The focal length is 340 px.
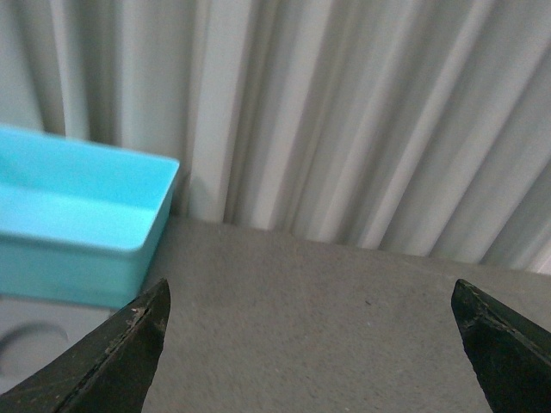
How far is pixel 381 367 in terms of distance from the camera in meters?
0.425

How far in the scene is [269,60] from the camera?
20.32 inches

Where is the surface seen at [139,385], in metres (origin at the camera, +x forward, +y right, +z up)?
(0.082, -0.033, -0.042)

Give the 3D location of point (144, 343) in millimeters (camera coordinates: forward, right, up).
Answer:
(83, -32, -32)

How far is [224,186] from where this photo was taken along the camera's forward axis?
589 mm

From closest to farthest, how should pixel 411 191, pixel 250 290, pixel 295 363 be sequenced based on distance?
pixel 295 363
pixel 250 290
pixel 411 191

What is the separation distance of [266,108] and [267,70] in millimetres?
57

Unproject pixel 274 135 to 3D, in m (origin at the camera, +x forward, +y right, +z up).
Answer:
(0.559, -0.003, 0.123)

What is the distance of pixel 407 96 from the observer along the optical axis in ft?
1.842

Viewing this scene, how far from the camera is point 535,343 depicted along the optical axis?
2.82 inches

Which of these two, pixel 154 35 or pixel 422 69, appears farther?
pixel 422 69

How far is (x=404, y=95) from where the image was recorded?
56.1 centimetres

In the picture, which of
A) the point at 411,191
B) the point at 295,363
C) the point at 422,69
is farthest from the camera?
the point at 411,191

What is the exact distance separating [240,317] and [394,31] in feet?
1.480

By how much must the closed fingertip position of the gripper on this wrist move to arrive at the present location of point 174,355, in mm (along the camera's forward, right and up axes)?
(269, -118, -135)

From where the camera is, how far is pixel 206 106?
51.7 cm

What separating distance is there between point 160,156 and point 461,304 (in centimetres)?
54.8

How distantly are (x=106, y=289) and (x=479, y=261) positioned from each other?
0.707 m

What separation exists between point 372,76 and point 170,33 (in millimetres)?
302

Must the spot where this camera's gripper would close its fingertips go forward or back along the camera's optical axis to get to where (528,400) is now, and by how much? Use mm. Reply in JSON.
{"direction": "back", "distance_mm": 27}

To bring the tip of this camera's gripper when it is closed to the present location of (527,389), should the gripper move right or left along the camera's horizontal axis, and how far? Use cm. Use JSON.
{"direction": "right", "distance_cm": 4.6}

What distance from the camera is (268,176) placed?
59.3 centimetres

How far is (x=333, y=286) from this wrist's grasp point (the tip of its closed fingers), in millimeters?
456

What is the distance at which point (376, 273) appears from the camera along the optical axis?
0.598 m

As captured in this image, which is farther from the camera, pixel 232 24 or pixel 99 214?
pixel 99 214

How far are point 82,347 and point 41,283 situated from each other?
37.1cm

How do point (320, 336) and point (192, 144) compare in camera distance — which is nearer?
point (320, 336)
